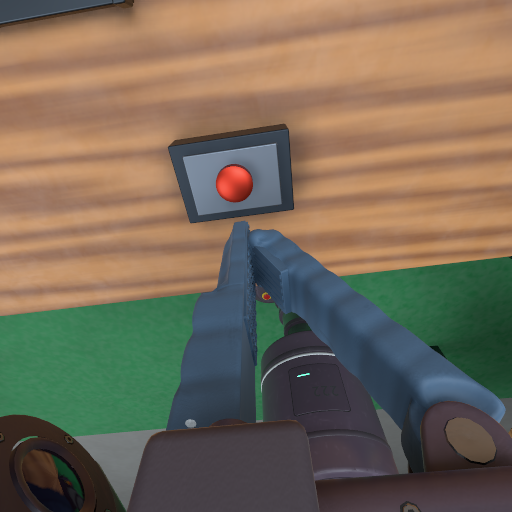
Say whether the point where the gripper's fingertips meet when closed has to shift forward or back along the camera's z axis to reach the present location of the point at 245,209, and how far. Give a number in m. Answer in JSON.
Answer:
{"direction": "forward", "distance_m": 0.161}

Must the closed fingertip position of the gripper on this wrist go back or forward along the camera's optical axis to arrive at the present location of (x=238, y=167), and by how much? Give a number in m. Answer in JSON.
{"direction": "forward", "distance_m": 0.121}

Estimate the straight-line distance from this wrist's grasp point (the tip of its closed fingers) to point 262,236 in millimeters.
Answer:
35

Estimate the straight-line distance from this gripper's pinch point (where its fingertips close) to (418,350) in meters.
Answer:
0.129

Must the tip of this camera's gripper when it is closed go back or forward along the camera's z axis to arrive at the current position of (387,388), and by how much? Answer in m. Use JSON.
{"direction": "back", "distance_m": 0.101}

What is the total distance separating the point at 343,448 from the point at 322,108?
59.8 cm

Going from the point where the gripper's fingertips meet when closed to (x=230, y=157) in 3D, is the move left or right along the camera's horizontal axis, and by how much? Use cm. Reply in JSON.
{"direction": "left", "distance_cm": 2.7}

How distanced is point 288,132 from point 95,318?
1843mm

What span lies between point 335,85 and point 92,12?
0.264 meters

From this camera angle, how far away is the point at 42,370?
203.2cm

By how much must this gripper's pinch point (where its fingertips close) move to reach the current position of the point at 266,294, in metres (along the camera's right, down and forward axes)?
(0.054, 0.199, 1.196)

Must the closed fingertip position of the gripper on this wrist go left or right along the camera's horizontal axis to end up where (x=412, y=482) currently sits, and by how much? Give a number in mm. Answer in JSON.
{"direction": "right", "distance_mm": 36}

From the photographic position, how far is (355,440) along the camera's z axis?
571 mm

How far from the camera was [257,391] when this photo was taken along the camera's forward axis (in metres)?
2.226

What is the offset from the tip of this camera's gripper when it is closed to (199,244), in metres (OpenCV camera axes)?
(-0.085, -0.008, 0.237)

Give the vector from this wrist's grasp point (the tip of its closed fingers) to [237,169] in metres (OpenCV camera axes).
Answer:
(-0.018, -0.088, 0.121)

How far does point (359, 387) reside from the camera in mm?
694

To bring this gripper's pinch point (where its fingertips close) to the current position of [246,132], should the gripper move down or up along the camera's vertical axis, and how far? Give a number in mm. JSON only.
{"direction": "up", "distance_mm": 134}

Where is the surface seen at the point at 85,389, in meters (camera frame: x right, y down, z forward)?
(-1.298, 1.016, 2.169)

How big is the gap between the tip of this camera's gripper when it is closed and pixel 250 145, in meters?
0.170
